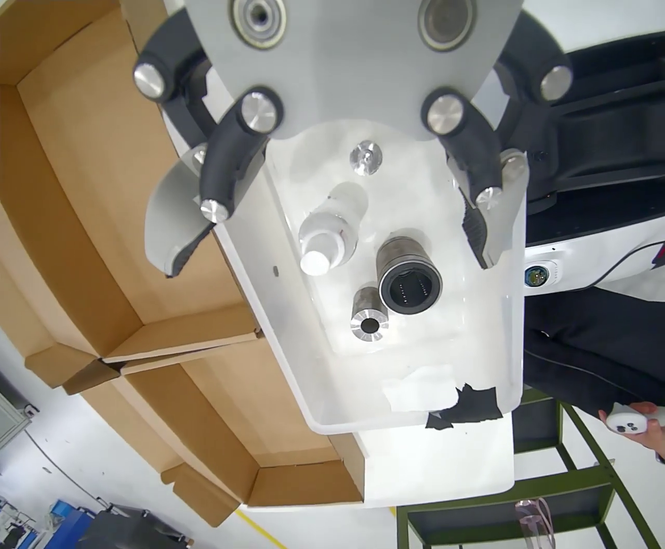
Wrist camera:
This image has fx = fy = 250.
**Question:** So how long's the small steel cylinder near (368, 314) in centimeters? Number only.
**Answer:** 6.0

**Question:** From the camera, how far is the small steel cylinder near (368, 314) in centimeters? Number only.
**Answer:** 23.9

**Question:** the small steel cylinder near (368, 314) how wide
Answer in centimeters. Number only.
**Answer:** 3.5

